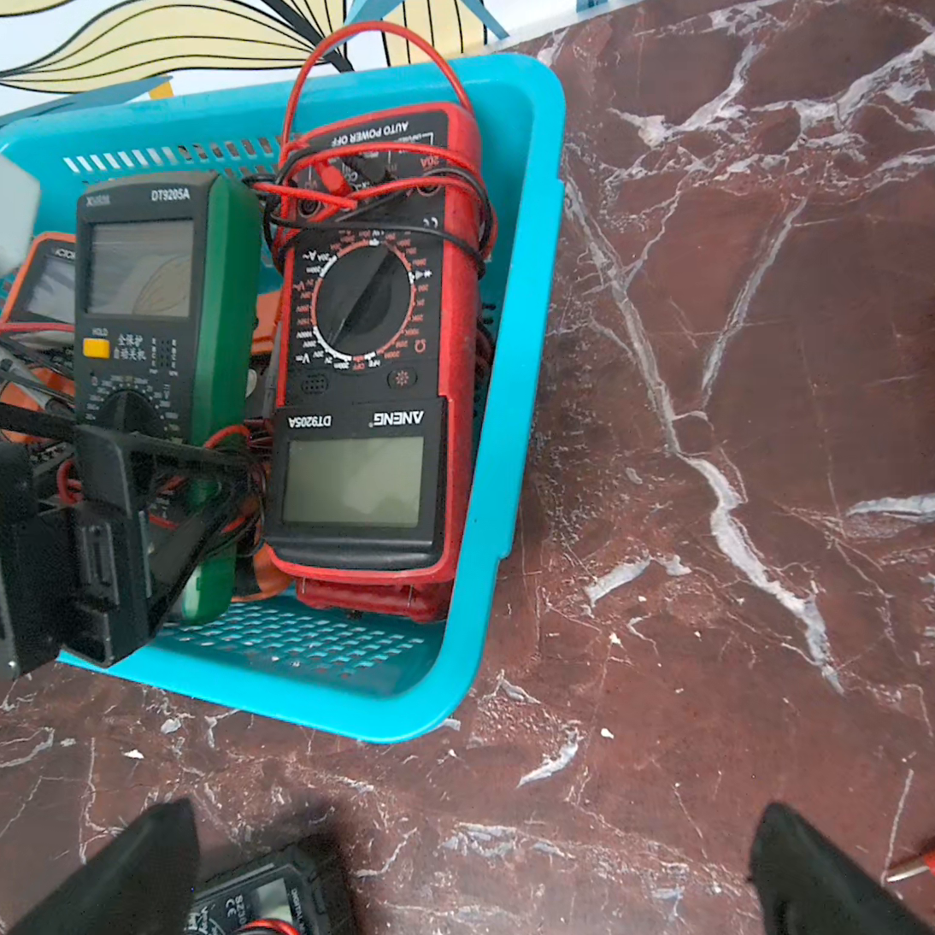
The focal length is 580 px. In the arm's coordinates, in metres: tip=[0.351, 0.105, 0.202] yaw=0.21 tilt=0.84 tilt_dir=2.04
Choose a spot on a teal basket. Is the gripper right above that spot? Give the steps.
Teal basket: pixel (514, 354)
Going straight down, the gripper lands at: (575, 762)
Gap right in the image ≈ -0.004 m
Gap up in the image ≈ 0.135 m
Image right, in the arm's axes = (cos(yaw), sin(yaw)) = (cos(0.21), sin(0.21)) = (0.978, 0.208)
Image up, in the arm's axes = (-sin(yaw), cos(yaw)) = (-0.208, 0.978)
Move = gap right × image right + gap up × image up = -0.004 × (0.978, 0.208) + 0.135 × (-0.208, 0.978) = (-0.032, 0.131) m
New position = tip + move = (0.351, 0.105) + (-0.032, 0.131) = (0.319, 0.236) m
Distance to move = √((-0.032)² + 0.131²) = 0.135 m
Lined up (within 0.02 m)? 0.135 ≥ 0.02, so no
